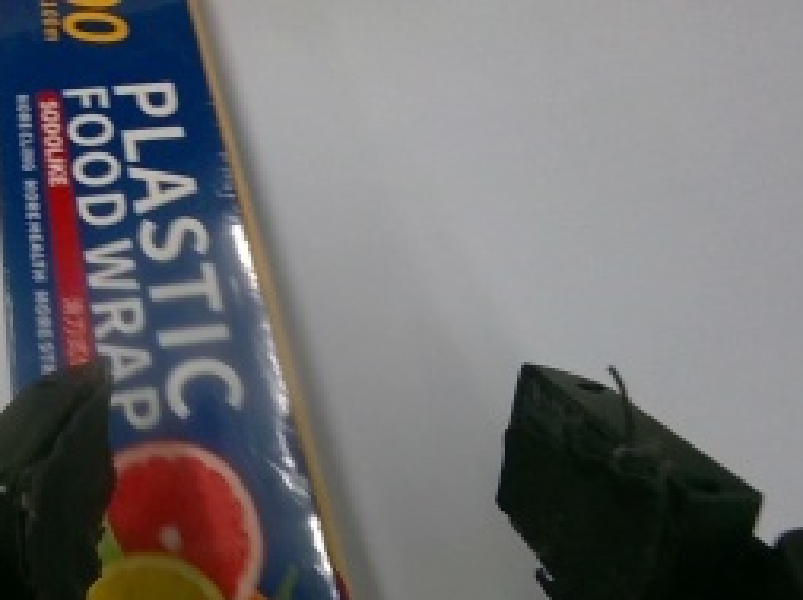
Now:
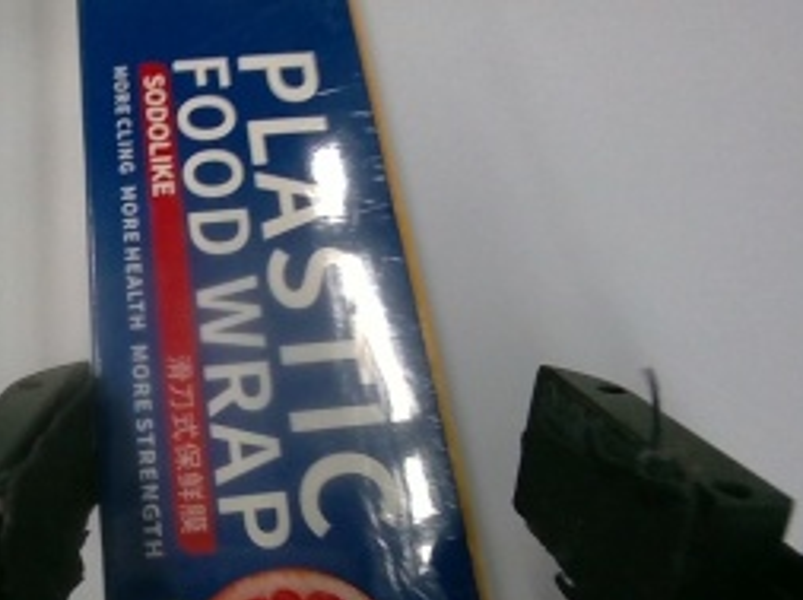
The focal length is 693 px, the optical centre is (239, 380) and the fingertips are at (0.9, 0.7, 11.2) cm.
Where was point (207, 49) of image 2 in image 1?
[90, 80]
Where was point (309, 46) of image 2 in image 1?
[169, 77]
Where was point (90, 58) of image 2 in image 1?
out of view
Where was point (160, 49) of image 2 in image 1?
[53, 80]
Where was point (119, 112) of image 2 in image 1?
[21, 127]
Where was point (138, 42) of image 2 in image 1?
[36, 76]
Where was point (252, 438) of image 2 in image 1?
[129, 352]
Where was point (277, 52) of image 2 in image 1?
[144, 81]
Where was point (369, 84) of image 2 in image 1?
[217, 104]
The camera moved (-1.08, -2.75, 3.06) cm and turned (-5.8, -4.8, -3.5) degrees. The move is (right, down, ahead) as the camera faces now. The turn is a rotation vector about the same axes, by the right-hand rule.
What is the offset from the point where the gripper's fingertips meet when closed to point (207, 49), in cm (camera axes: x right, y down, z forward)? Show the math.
In image 1: (90, 80)
Lens distortion: small
With the camera's turn undone = (90, 80) rotated by (5.8, 4.8, 3.5) degrees = (165, -10)
Parallax in y = -10 − 49 = -59 px
Pixels from centre = -10 − 380 = -390 px
Depth = (focal length × move down − pixels from centre × move ahead) ÷ parallax = (693 × (-2.75) − (-390) × 3.06) ÷ (-59) = (-1905.75 − (-1193.4)) ÷ (-59) = -712.35 ÷ (-59) = 12.1 cm
Right of the camera = (x − centre x) × depth ÷ focal length = (207 − 239) × 12.1 ÷ 693 = -0.6 cm
Down from the camera = (y − centre y) × depth ÷ focal length = (49 − 380) × 12.1 ÷ 693 = -5.8 cm
Offset = (right, down, depth) − fingertips = (-0.6, -5.8, 12.1) − (0.9, 0.7, 11.2) = (-1.5, -6.5, 0.9) cm
Between the fingers? no
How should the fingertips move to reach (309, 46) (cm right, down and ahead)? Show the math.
In image 1: (169, 77)
Lens distortion: small
With the camera's turn undone = (169, 77) rotated by (5.8, 4.8, 3.5) degrees = (247, -11)
Parallax in x = 247 − 309 = -62 px
Pixels from centre = 247 − 239 = 8 px
Depth = (focal length × move right − pixels from centre × move ahead) ÷ parallax = (693 × (-1.08) − 8 × 3.06) ÷ (-62) = (-748.44 − 24.48) ÷ (-62) = -772.92 ÷ (-62) = 12.5 cm
Right of the camera = (x − centre x) × depth ÷ focal length = (309 − 239) × 12.5 ÷ 693 = 1.3 cm
Down from the camera = (y − centre y) × depth ÷ focal length = (46 − 380) × 12.5 ÷ 693 = -6.0 cm
Offset = (right, down, depth) − fingertips = (1.3, -6.0, 12.5) − (0.9, 0.7, 11.2) = (0.4, -6.7, 1.3) cm
Between the fingers? no
